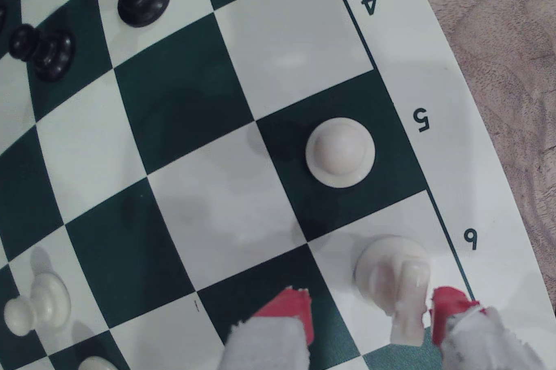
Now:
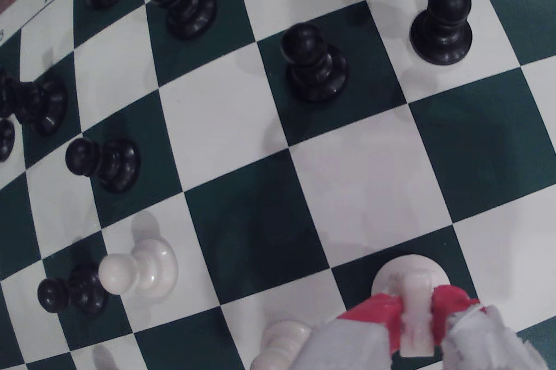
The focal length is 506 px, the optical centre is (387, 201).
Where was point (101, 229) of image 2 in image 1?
out of view
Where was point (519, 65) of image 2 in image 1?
[213, 11]
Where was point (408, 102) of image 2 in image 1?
[113, 67]
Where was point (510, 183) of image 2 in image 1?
[197, 130]
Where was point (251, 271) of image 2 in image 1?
[22, 231]
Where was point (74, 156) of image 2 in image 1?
out of view
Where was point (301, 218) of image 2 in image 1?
[45, 182]
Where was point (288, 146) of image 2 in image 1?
[37, 122]
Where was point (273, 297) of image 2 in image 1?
[36, 252]
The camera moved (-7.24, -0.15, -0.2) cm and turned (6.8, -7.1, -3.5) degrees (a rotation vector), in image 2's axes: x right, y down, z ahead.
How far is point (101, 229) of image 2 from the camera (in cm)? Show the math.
In image 1: out of view, so can't triangulate
Depth ≈ 14.7 cm
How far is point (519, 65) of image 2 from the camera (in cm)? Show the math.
In image 1: (213, 11)
Lens distortion: too large to triangulate
Depth ≈ 14.5 cm
